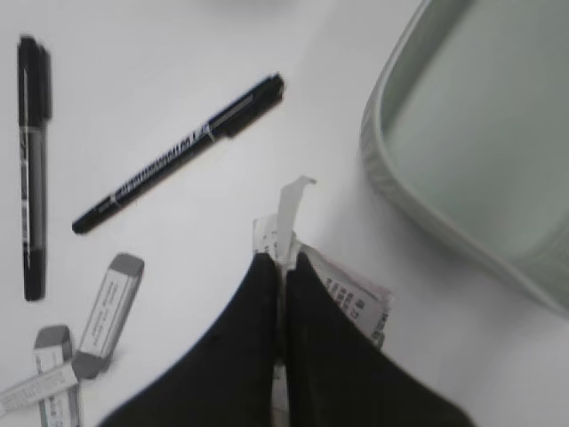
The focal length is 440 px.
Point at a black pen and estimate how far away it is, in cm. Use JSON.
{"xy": [250, 107], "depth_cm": 24.0}
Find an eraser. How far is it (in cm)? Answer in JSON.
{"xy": [52, 349], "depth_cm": 23.2}
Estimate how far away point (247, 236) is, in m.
0.247
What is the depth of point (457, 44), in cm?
25.0
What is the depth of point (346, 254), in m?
0.248
